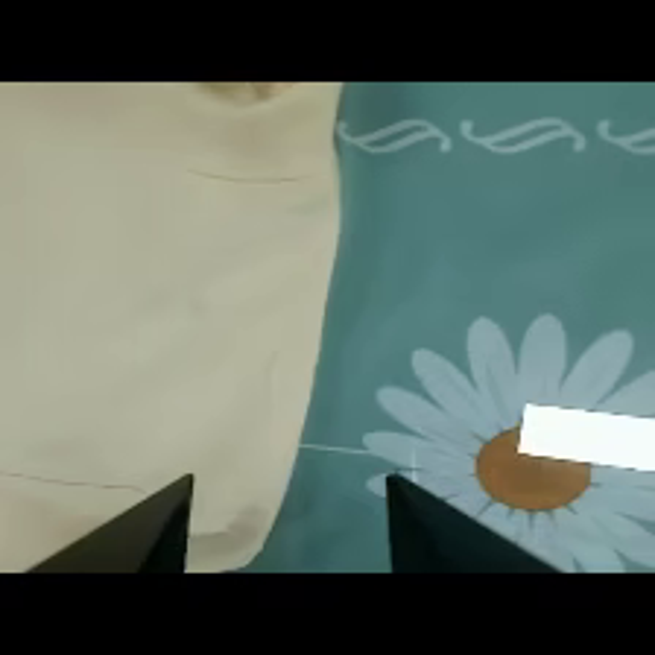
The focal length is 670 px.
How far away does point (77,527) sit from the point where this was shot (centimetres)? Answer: Looks like 30.5 cm.
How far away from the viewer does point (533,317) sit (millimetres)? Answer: I'd estimate 210 mm.
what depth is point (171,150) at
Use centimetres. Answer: Depth: 21.2 cm.
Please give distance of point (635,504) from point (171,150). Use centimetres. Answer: About 19.8 cm.
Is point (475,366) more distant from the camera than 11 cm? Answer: Yes.
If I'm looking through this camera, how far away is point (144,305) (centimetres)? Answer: I'd estimate 24.4 cm.
